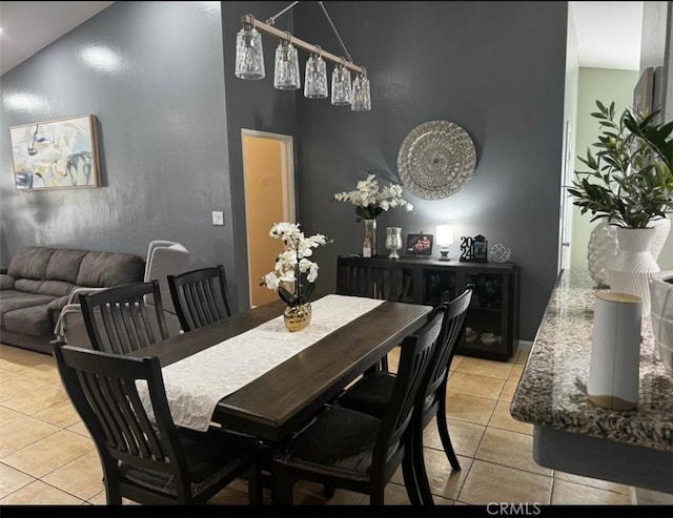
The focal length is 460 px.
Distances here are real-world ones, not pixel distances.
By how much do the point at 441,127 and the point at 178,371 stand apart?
292 cm

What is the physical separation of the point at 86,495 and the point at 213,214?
7.72ft

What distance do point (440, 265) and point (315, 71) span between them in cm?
197

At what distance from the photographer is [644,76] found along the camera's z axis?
5.99 ft

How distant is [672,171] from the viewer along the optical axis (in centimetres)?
115

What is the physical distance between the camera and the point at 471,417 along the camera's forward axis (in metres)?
2.67

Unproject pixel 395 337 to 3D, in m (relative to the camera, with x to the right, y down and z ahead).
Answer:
(0.26, 0.35, 2.02)

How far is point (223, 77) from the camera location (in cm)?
366

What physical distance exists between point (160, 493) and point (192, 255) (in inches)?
113

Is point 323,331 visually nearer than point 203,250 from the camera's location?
Yes

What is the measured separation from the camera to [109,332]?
2.05m

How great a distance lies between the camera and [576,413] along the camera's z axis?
0.86 meters

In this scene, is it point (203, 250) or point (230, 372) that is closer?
point (230, 372)

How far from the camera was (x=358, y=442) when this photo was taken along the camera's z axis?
1.66 metres

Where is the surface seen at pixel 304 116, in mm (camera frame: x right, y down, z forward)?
(-307, -1371, 4414)

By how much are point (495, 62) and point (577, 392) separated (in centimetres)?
312

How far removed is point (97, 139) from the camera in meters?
4.40

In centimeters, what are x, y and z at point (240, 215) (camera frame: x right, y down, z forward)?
(-82, -37, 391)

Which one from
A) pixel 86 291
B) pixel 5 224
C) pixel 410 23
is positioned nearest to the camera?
pixel 410 23

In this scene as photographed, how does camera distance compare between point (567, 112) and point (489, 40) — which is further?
point (567, 112)

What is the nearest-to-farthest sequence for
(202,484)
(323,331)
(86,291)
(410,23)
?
1. (410,23)
2. (202,484)
3. (323,331)
4. (86,291)

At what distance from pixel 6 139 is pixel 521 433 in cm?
554

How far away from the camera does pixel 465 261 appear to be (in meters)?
3.67
